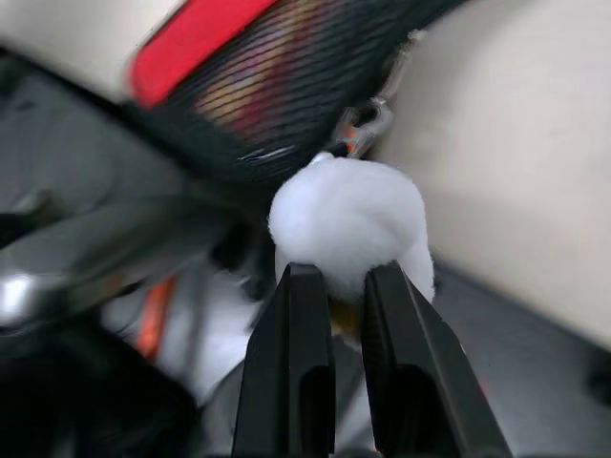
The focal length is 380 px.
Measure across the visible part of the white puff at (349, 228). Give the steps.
Real span ≈ 3.9 cm
Edges: (268, 226), (426, 231)
Span in pixels = √((426 - 268)² + (231 - 226)²) = 158 px
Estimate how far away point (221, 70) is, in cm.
16.3
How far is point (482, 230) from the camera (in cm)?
14.9
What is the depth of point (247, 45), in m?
0.161
